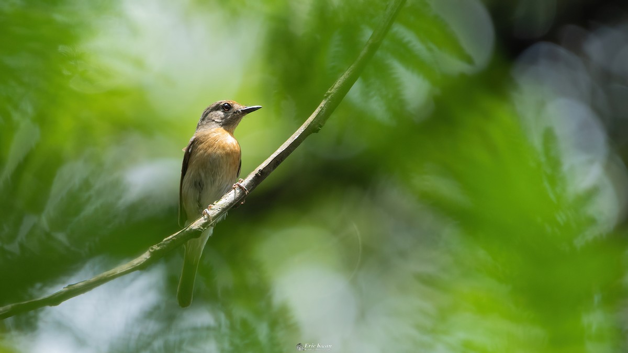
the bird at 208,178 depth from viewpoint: 46.1 cm
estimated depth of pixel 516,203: 21.9 cm
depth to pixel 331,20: 25.0 cm
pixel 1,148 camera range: 23.0 cm
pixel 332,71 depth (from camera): 25.1 cm
